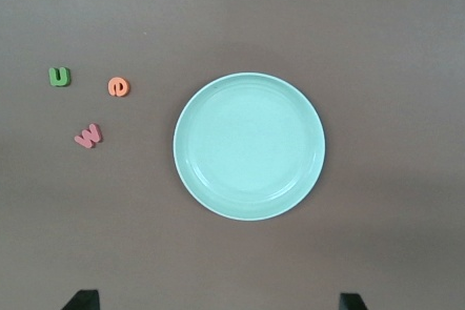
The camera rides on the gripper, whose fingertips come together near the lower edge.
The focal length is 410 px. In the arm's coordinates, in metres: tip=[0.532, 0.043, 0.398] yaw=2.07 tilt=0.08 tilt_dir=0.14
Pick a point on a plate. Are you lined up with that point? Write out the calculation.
Plate: at (248, 144)
Where the gripper would land: (247, 142)
Offset right in the picture ≈ 0.002 m
Offset up in the picture ≈ -0.003 m
Picture right, in the arm's axes = (cos(yaw), sin(yaw)) = (cos(2.07), sin(2.07)) = (-0.479, 0.878)
Picture up, in the arm's axes = (-sin(yaw), cos(yaw)) = (-0.878, -0.479)
Move = offset right × picture right + offset up × picture up = 0.002 × (-0.479, 0.878) + (-0.003) × (-0.878, -0.479) = (0.002, 0.003) m
Target = tip + move = (0.532, 0.043) + (0.002, 0.003) = (0.534, 0.046) m
Distance to move = √(0.002² + 0.003²) = 0.004 m
Lined up (within 0.02 m)? 0.004 < 0.02, so yes
